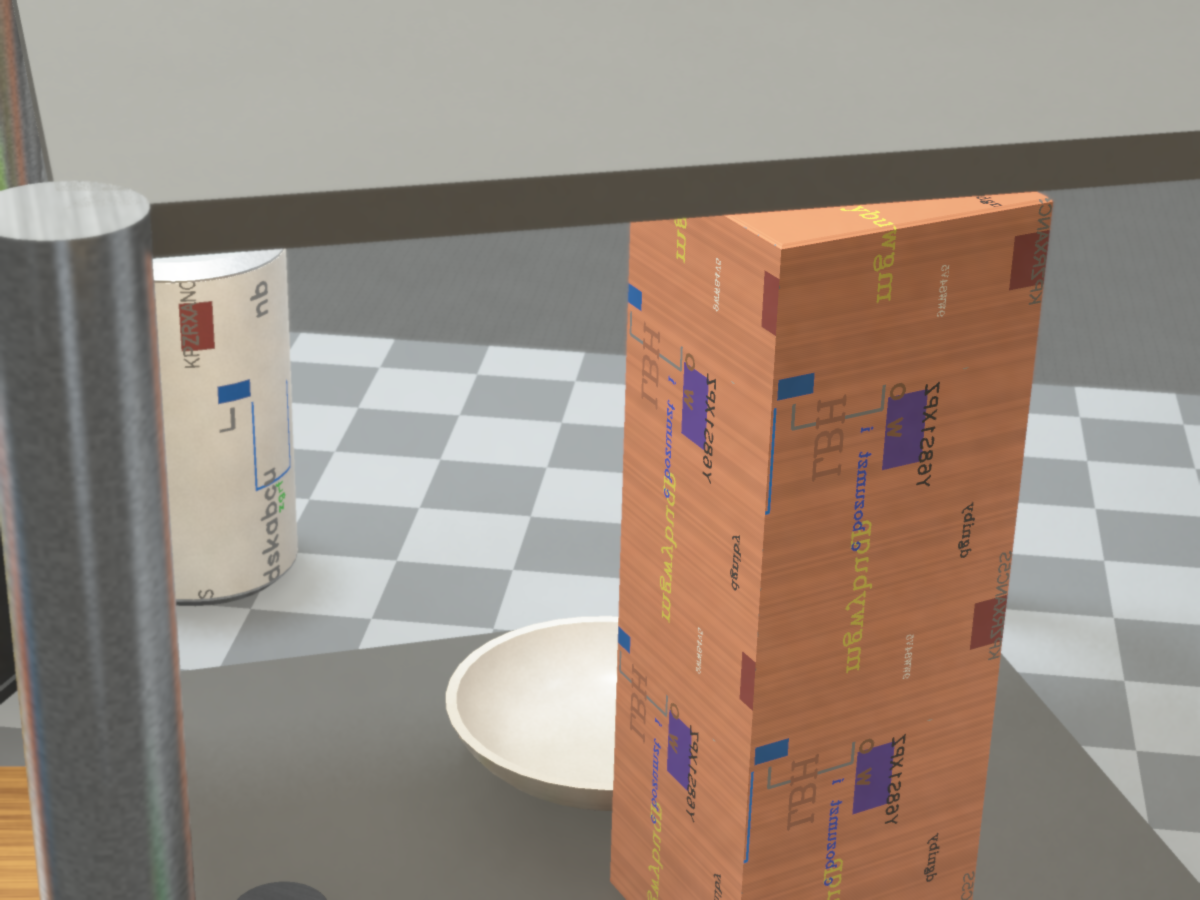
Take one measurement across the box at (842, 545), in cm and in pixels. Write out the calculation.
Real size ≈ 9.5 cm
Opposite edges: (621, 539), (1012, 551)
Apparent size = √((1012 - 621)² + (551 - 539)²) = 391 px
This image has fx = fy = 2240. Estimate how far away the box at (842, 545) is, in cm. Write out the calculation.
Distance = focal length · real size / apparent size = 2240 · 9.5 / 391 = 54.4 cm
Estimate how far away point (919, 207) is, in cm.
49.0
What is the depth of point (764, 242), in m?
0.472
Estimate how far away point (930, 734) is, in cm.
54.7
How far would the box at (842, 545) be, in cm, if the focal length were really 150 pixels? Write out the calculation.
Distance = focal length · real size / apparent size = 150 · 9.5 / 391 = 3.6 cm
